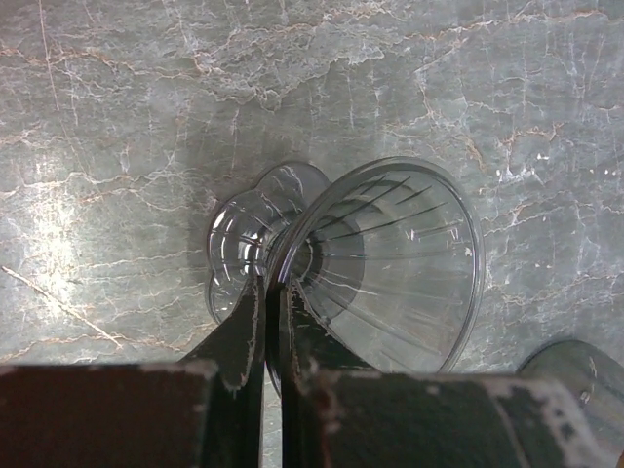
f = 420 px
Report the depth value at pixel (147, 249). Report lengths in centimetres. Estimated at 20.6 centimetres.
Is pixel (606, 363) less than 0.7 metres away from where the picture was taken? Yes
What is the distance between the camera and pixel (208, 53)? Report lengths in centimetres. Close to 19.2 centimetres.
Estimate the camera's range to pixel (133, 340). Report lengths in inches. Estimated at 8.5 inches.
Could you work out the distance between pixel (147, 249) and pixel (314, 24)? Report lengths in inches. About 5.4 inches apart.
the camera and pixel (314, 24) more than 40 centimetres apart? No
